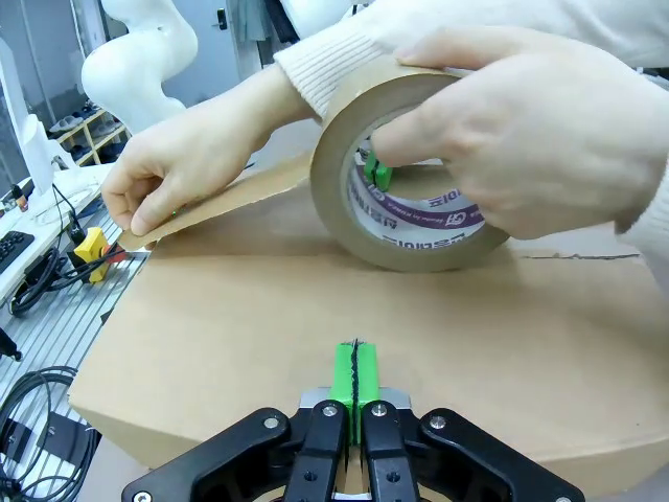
Operator: Report the depth value at the spot at pixel (619, 95). Answer in centimeters. Roughly is fine. Answer in JSON.
Robot: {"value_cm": 10}
Operator: The spot at pixel (270, 456) is how far from the tape roll located at (349, 198), in centimeters? Roughly is fine. Answer in JSON.
Robot: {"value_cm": 14}
Operator: Is the camera closer to the spot at pixel (270, 456) than to the tape roll located at (349, 198)? Answer in JSON.
Robot: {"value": true}
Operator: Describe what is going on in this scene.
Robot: Two hands in white knitted sleeves are stretching brown tape from a roll across a cardboard box. A black gripper with green fingertips is in the foreground. Behind the box are a white robot arm, cables, a keyboard and a shelf holding shoes.
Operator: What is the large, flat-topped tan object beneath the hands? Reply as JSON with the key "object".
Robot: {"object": "cardboard box"}
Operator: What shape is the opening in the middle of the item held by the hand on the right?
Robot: Round
